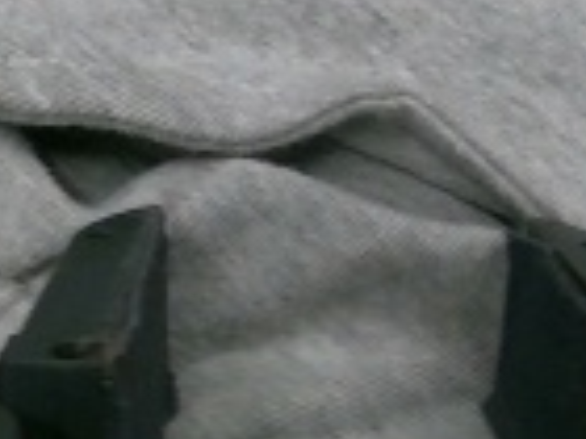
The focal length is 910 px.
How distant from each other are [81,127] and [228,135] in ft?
0.073

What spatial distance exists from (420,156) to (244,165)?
2.4 cm

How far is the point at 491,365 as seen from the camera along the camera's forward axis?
0.100 metres

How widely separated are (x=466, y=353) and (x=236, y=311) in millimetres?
26

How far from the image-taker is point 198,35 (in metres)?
0.126

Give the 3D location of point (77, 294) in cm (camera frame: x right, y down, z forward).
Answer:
(-1.9, 0.7, 8.0)

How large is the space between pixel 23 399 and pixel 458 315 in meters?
0.050

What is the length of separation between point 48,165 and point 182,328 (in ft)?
0.101

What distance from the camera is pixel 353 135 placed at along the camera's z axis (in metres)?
0.117

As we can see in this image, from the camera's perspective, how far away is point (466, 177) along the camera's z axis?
11.2cm

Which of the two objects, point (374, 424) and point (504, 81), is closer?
point (374, 424)

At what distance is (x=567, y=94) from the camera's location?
12.1 cm

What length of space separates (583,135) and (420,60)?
2.3 cm

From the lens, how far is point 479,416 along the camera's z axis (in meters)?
0.097

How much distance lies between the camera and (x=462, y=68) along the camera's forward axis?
12.3 centimetres

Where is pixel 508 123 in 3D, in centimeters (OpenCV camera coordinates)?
(2.7, -1.2, 11.8)

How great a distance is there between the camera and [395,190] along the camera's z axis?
0.113 meters

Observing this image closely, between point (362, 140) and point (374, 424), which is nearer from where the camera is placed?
point (374, 424)

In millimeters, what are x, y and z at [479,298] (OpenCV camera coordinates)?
(20, 9, 101)

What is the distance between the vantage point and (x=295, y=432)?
9.5 cm
